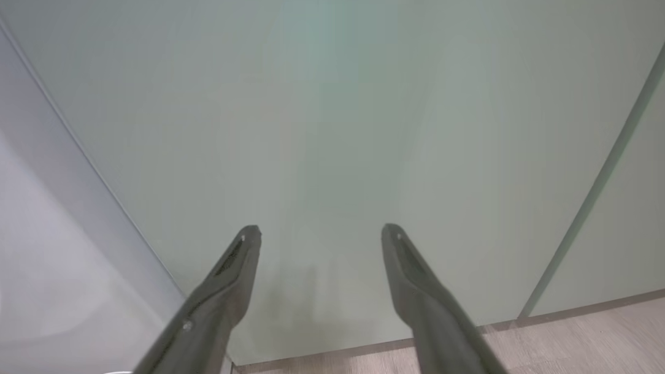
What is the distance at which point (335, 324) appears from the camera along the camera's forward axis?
382mm

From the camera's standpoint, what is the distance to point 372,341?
0.42 meters

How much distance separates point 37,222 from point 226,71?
0.19m

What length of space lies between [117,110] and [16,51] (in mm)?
62

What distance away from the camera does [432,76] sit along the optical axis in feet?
0.70

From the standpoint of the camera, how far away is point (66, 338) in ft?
0.99

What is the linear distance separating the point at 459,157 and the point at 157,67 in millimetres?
229

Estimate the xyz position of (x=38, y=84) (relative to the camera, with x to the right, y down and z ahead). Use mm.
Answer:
(-184, -65, 178)

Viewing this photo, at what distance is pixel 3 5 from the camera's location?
0.15 meters

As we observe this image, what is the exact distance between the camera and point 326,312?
1.189 feet

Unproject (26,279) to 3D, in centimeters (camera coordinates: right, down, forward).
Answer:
(-27.7, 8.2, 24.3)

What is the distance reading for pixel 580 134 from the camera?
0.26 m

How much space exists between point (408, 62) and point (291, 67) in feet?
0.25

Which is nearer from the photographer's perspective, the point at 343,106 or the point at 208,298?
the point at 208,298

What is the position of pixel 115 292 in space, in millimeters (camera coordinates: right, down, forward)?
(-209, 101, 268)

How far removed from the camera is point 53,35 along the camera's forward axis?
0.16 m

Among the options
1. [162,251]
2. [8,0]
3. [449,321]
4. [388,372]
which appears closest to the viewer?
[449,321]

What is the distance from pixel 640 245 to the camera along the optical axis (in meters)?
0.38

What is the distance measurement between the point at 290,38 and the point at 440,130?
129 mm

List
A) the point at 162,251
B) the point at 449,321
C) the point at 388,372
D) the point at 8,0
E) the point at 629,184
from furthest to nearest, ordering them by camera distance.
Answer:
the point at 388,372
the point at 629,184
the point at 162,251
the point at 8,0
the point at 449,321

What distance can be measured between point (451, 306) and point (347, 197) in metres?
0.19

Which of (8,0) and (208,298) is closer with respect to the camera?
(208,298)
